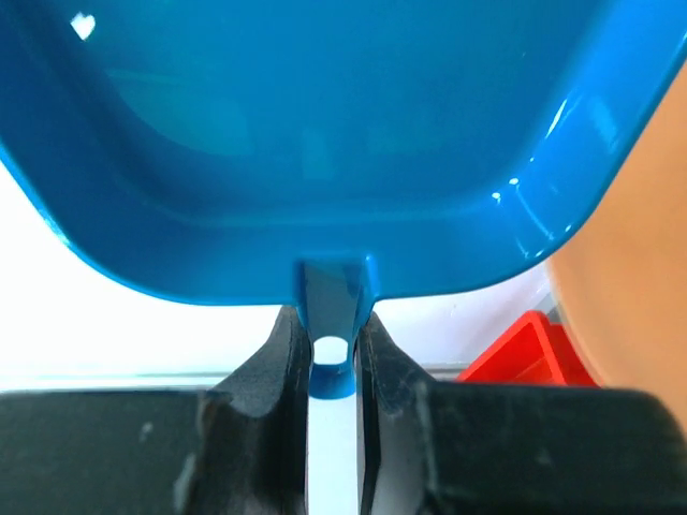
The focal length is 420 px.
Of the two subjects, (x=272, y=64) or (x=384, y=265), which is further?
(x=384, y=265)

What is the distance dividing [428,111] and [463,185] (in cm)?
2.4

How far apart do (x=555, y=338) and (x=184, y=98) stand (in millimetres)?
471

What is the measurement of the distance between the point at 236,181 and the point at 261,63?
3.2cm

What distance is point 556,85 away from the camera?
9.4 centimetres

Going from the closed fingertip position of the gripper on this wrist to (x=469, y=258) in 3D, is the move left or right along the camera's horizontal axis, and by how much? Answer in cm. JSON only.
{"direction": "right", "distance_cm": 3.6}

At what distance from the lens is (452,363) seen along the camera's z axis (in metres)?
0.769

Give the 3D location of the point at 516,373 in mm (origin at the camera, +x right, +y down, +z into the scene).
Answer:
(240, 159, 584)

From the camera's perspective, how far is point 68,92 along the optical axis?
85 millimetres

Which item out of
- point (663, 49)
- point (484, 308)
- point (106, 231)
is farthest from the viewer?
point (484, 308)

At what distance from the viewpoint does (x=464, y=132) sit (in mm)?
103

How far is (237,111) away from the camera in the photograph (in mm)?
95

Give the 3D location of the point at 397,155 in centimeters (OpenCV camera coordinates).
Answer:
(1.3, -2.7, 10.7)

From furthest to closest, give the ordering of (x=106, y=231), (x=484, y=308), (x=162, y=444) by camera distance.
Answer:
(x=484, y=308), (x=106, y=231), (x=162, y=444)

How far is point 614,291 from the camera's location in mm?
187

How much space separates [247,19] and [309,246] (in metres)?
0.055

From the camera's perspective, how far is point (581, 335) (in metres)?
0.182

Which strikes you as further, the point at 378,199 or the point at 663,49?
the point at 378,199

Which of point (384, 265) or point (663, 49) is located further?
point (384, 265)

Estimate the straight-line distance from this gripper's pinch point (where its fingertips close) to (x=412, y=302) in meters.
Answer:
0.451

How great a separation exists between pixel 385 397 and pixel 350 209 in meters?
0.061

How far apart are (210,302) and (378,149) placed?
56 millimetres

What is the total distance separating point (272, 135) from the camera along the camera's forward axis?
101mm

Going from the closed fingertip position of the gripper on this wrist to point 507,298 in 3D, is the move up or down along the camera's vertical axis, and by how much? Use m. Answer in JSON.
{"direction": "down", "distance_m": 0.037}

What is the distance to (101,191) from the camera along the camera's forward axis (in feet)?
0.314

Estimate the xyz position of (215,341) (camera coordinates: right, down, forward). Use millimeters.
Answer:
(-193, 122, 629)

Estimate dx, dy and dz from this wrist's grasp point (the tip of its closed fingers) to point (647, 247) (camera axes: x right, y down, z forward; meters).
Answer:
(0.137, -0.024, 0.034)
